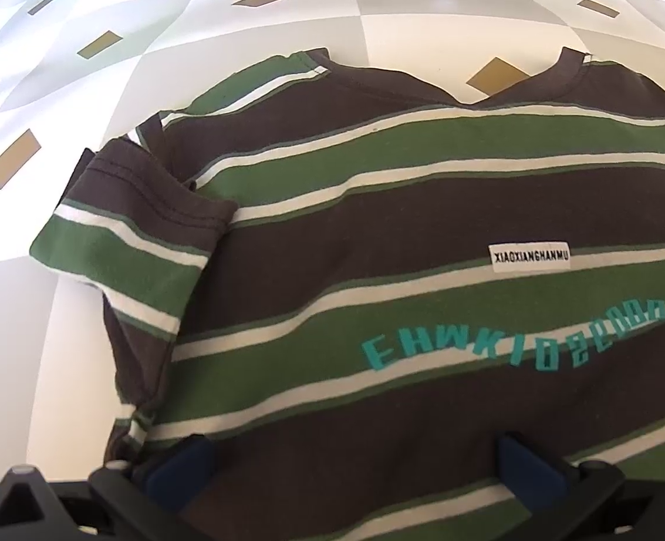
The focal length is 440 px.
Who's farther from the camera here, the surface at (550, 356) or the checked tablecloth at pixel (22, 107)?
Answer:
the checked tablecloth at pixel (22, 107)
Which object lies further away from the lens, the surface at (309, 540) or the surface at (315, 23)?
Answer:
the surface at (315, 23)
Where along the depth axis is the surface at (390, 7), counting from the camera (centimeters)?
Answer:
approx. 29.9 centimeters
what is distance of the surface at (301, 147) to the camera
Use centimeters.
Answer:
approx. 19.8 centimeters
Is the surface at (641, 39) or is the surface at (491, 301) the farther one from the camera?
Answer:
the surface at (641, 39)
